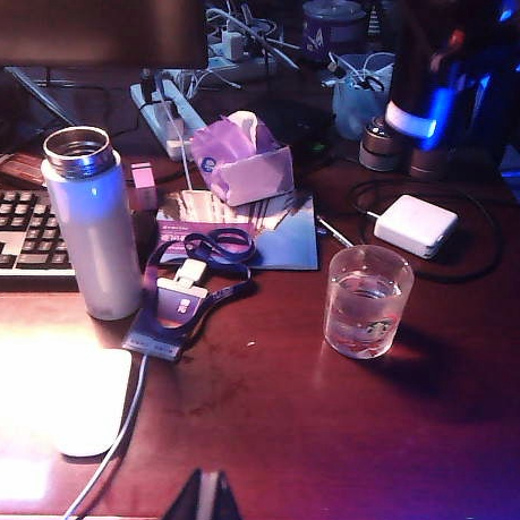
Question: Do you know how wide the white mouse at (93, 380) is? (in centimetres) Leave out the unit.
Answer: 6.5

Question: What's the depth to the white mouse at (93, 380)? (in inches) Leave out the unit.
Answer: 19.5

